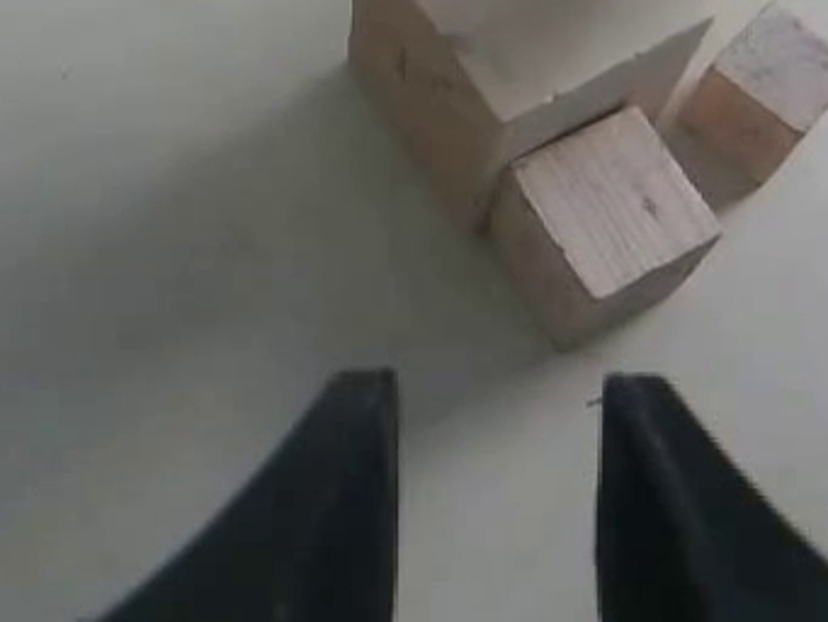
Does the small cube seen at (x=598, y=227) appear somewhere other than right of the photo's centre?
no
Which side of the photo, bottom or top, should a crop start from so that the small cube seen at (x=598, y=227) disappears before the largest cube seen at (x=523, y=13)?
bottom
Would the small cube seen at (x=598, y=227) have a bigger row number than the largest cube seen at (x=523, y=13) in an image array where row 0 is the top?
yes
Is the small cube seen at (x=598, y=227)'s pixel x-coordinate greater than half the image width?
yes
